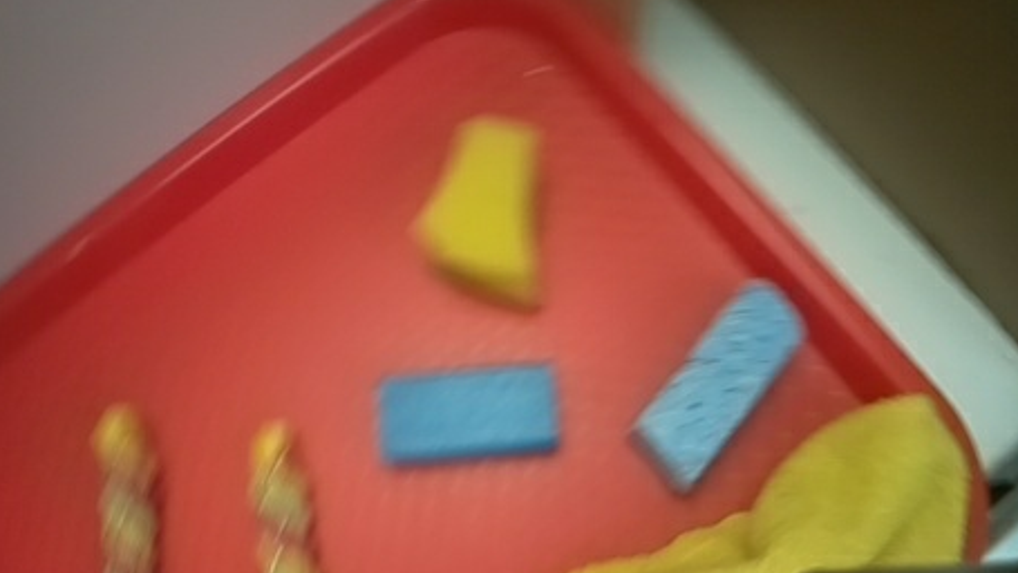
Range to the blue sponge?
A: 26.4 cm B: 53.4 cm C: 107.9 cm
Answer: A: 26.4 cm
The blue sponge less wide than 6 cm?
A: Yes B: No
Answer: A: Yes
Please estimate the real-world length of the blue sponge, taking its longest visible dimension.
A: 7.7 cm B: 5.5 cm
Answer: A: 7.7 cm
